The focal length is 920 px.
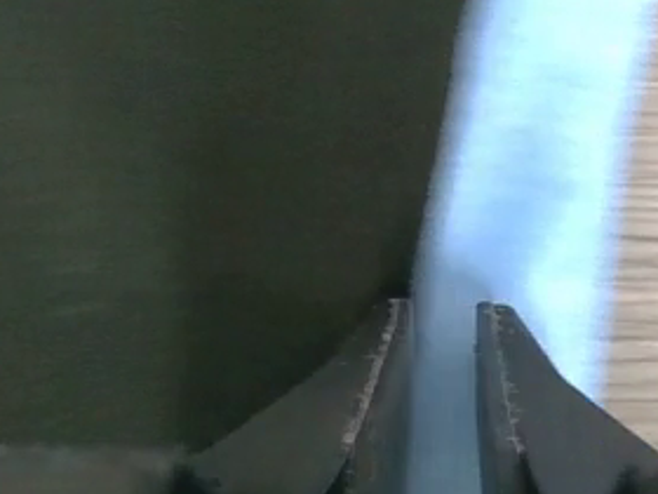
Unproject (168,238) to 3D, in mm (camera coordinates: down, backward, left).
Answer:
(-1, -153, 25)

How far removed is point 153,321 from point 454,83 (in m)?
0.064

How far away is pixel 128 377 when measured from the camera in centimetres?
15.3

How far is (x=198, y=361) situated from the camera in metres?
0.154

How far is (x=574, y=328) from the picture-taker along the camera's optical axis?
15.9cm

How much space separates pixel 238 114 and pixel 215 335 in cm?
3.6

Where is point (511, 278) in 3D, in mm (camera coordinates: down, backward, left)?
(5, -155, -31)

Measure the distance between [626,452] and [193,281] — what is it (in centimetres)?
8.7

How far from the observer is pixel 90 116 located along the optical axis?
0.152 metres

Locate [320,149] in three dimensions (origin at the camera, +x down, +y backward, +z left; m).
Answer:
(-0.016, -0.155, 0.001)

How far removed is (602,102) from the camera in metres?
0.159

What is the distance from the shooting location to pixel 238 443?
0.294 feet

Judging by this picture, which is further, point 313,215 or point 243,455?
point 313,215

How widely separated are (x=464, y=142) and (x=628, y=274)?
0.041m

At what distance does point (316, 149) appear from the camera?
6.11 inches

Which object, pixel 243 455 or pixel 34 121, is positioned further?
pixel 34 121

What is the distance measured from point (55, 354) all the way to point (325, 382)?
62 mm

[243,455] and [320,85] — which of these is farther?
[320,85]

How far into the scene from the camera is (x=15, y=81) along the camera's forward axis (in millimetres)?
151

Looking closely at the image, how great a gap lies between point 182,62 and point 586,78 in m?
0.069

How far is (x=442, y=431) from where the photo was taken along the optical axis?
149 mm
